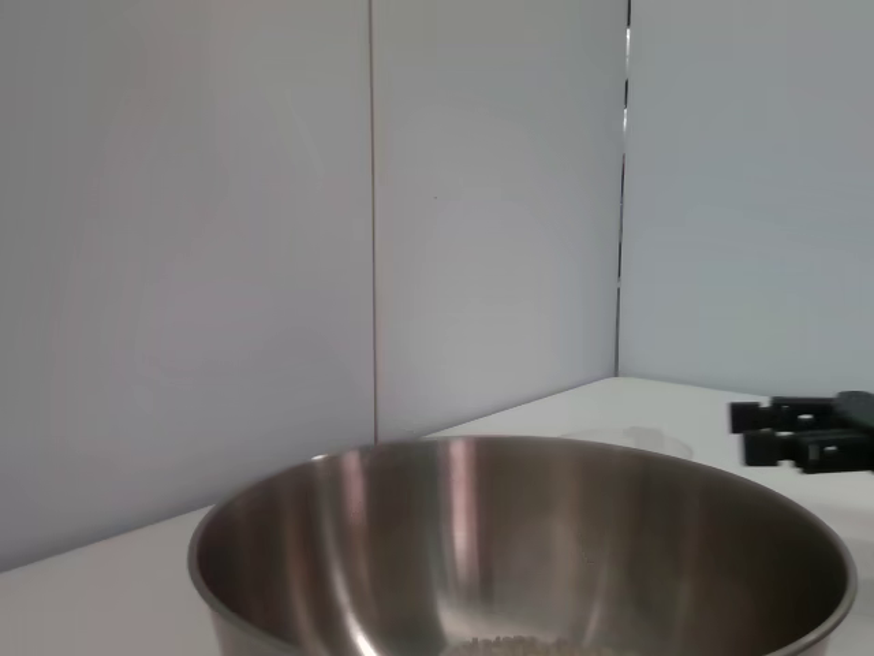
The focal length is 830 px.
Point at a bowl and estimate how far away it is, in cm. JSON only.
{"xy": [402, 547], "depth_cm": 36.1}
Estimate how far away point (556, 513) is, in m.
0.369
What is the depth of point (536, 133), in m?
0.798
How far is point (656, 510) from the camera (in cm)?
34.6
